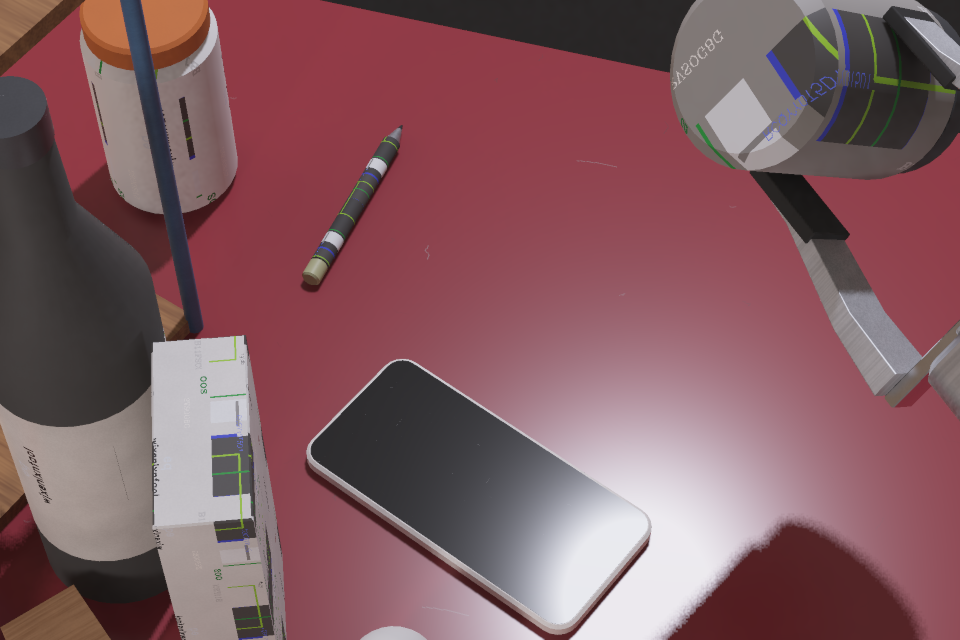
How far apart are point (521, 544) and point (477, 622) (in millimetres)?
43

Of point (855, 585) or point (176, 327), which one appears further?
point (176, 327)

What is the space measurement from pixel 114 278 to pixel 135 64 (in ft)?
0.415

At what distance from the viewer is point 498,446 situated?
0.994 m

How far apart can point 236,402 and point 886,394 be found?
0.252 metres

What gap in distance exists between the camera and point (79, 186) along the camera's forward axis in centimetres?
110.3

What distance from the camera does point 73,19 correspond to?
1177 millimetres

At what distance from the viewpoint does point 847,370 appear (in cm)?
102.9

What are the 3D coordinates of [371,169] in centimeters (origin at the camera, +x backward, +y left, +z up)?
(-109.5, 5.8, 8.1)

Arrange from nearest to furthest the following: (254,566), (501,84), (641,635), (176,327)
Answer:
(254,566), (641,635), (176,327), (501,84)

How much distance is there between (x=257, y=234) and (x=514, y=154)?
14.7 centimetres

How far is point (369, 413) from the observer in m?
1.005

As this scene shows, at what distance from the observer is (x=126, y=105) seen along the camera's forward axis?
1017mm

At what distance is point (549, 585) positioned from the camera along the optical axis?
3.111 feet

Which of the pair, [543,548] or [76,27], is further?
[76,27]

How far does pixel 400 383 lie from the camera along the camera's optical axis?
101.6cm

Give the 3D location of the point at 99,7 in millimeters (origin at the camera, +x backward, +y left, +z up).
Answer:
(-1006, 187, 154)

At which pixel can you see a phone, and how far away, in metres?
(480, 495), 0.977 metres
